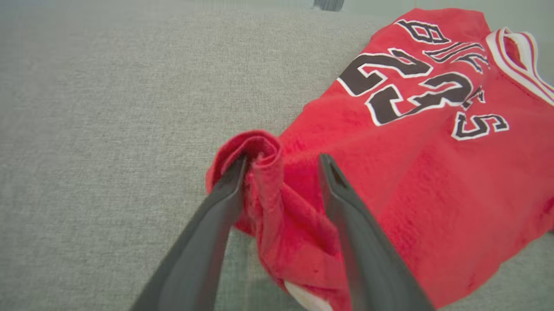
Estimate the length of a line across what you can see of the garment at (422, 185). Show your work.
Real size ≈ 16.6 cm
Opposite edges: (341, 74), (489, 276)
Size in pixels = √((489 − 341)² + (276 − 74)²) = 250 px
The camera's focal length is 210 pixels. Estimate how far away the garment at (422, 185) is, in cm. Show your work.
Depth = focal length × real size ÷ size in pixels = 210 × 16.6 ÷ 250 = 13.9 cm
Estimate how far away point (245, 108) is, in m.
0.17
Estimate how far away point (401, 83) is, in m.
0.16
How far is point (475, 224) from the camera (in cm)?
12.1
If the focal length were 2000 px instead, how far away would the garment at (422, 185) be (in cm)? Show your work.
Depth = focal length × real size ÷ size in pixels = 2000 × 16.6 ÷ 250 = 132.8 cm
